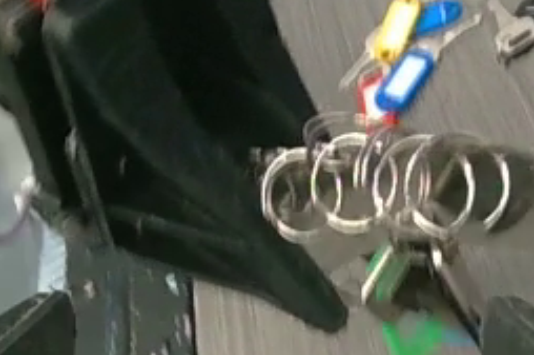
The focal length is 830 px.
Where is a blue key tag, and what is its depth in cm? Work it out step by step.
Position in the image: (408, 76)
Edges: (385, 110), (424, 50)
Span in the image = sqrt((424 - 385)^2 + (110 - 50)^2) = 72 px
Actual span: about 4.6 cm
Distance from the camera = focal length * actual span / span in the image = 830 * 4.6 / 72 = 53.0 cm
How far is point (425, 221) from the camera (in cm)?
19.7
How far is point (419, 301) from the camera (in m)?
0.213
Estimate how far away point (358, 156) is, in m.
0.208
